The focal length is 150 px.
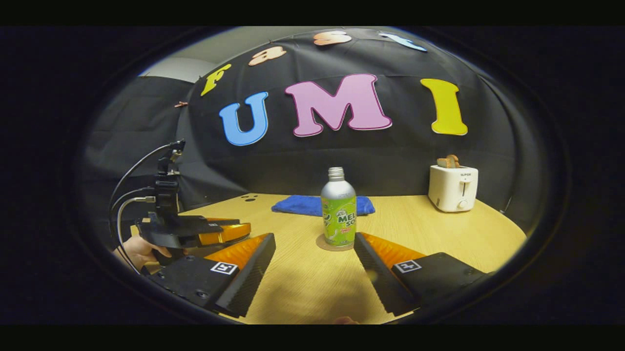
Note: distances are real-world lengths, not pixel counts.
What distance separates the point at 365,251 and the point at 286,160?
566 millimetres

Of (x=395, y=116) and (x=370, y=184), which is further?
(x=370, y=184)

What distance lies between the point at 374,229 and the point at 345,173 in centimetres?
29.8

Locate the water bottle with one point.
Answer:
[338,214]

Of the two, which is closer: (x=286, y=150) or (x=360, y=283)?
(x=360, y=283)

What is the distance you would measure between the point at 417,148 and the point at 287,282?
0.615 meters

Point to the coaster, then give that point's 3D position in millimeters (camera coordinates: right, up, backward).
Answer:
(324, 243), at (27, -143, -306)

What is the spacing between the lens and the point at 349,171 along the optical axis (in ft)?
1.857

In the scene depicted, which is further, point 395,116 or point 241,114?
point 241,114

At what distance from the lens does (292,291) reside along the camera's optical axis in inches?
6.57

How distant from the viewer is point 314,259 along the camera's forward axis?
0.253 metres

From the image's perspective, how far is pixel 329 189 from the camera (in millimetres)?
259

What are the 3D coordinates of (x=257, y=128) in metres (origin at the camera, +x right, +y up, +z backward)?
(-0.241, 0.289, -0.563)

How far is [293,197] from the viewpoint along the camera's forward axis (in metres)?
0.604

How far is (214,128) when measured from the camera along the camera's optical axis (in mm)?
574

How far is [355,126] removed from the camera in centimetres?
47.7

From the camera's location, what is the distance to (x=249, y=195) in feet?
2.579

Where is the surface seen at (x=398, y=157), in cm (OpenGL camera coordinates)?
(32.4, 12.8, -48.1)

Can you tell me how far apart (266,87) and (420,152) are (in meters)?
0.710
